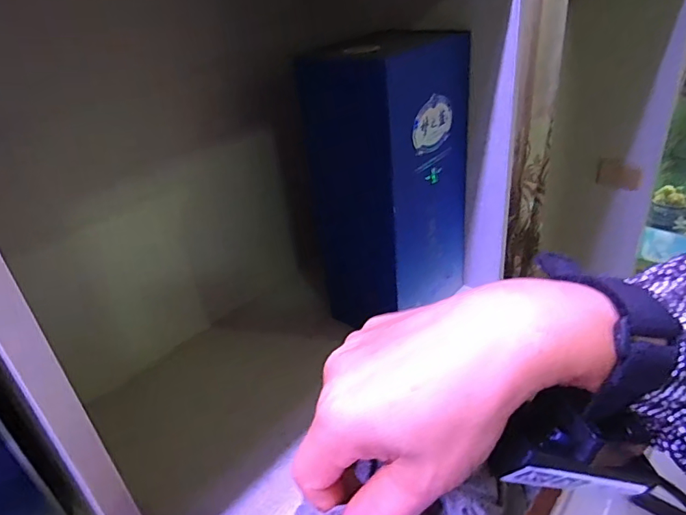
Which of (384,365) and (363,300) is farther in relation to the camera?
(363,300)

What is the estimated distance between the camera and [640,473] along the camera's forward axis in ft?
0.713

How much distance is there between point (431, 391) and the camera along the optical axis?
18.3cm

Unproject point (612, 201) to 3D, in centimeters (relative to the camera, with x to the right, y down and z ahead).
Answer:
(79.7, -16.6, 142.9)

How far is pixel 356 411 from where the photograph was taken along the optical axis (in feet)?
0.620

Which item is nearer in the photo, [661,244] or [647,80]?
[647,80]

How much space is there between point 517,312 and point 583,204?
1.483 metres

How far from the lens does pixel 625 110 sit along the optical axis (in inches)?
50.48

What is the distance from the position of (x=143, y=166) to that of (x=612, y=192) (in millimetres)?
1339

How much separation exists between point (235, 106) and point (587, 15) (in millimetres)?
1112

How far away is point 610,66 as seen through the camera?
1.268 m

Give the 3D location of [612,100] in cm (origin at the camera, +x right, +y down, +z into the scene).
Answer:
(72.1, -42.0, 129.5)

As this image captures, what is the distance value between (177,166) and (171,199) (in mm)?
41

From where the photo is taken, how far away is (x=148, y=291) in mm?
587

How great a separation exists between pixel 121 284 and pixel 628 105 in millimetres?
1305

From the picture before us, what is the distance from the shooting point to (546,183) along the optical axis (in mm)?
1557

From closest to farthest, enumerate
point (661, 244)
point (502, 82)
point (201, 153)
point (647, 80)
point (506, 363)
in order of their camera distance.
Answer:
point (506, 363) → point (502, 82) → point (201, 153) → point (647, 80) → point (661, 244)

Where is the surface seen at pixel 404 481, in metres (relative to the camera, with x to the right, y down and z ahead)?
(0.025, 0.090, 0.195)

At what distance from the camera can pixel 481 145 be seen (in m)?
0.580

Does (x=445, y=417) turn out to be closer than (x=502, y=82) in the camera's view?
Yes

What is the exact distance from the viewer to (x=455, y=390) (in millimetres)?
183

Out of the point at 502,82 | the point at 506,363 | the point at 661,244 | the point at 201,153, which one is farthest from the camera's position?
the point at 661,244

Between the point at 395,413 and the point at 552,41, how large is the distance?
144.2cm
